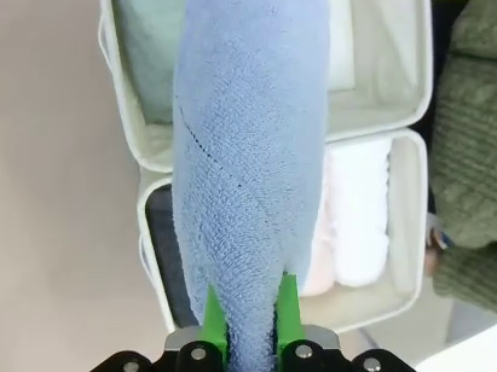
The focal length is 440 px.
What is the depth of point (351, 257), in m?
0.507
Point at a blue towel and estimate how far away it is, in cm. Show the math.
Position in the image: (250, 71)
Edges: (174, 179), (320, 185)
Span in pixels = sqrt((320 - 174)^2 + (185 - 179)^2) = 146 px
Actual span ≈ 5.0 cm
Distance = focal length * actual span / span in pixels = 440 * 5.0 / 146 = 15.1 cm
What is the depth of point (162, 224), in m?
0.406
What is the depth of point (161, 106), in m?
0.429
